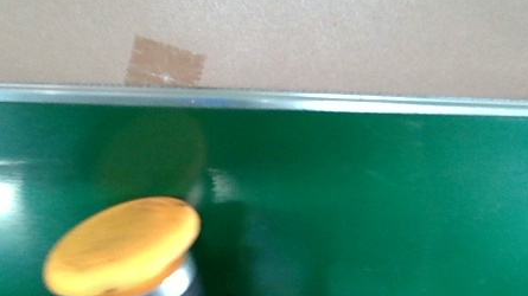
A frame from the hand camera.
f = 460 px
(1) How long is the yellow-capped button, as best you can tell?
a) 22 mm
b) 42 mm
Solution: b
